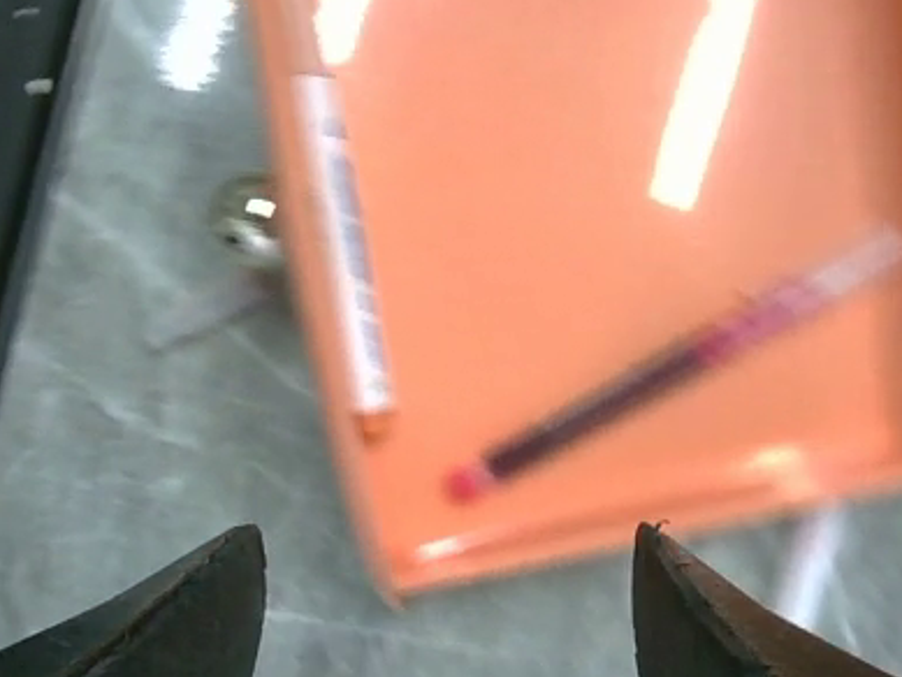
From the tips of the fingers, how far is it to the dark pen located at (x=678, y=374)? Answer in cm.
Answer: 13.7 cm.
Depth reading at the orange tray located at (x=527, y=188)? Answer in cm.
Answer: 25.5 cm.
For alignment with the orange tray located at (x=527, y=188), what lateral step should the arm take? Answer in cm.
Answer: 1.9 cm to the right.
